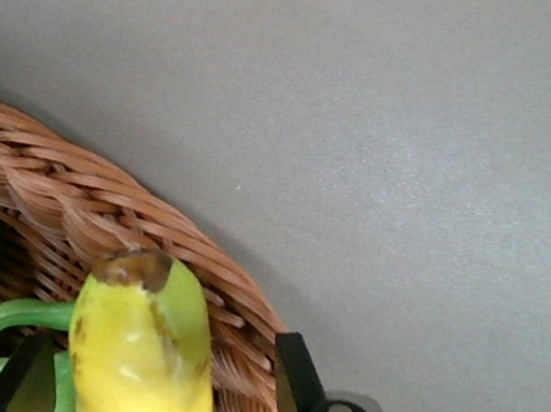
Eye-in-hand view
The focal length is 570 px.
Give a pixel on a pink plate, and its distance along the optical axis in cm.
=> not in the image
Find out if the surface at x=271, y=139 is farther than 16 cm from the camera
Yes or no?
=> yes
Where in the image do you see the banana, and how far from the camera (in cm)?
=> x=143, y=384, 13.8 cm
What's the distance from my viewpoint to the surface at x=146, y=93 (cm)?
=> 21.4
